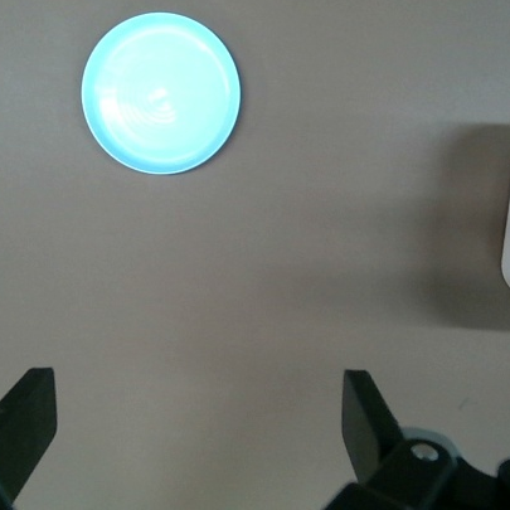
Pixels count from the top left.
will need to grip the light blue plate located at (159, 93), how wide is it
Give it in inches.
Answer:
7.3in
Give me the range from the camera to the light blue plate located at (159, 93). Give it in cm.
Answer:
58.1cm
